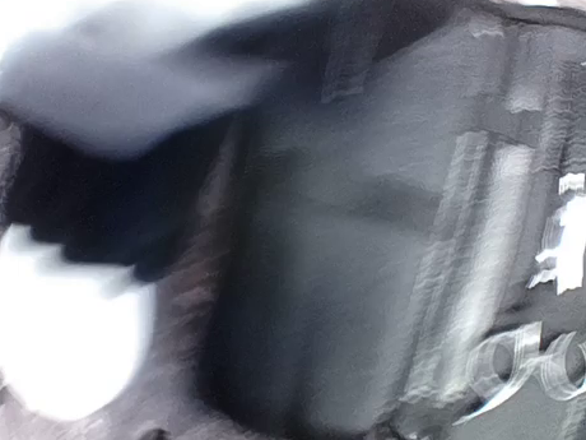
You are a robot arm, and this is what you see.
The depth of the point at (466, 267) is 7.1 inches.
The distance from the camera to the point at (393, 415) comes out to 7.4 inches.
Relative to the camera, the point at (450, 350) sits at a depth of 7.1 inches.
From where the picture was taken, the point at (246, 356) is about 7.8 inches away.
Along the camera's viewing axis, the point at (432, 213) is 7.2 inches out.
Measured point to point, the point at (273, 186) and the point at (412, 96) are 2.9 inches apart.
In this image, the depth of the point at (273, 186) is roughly 7.7 inches.
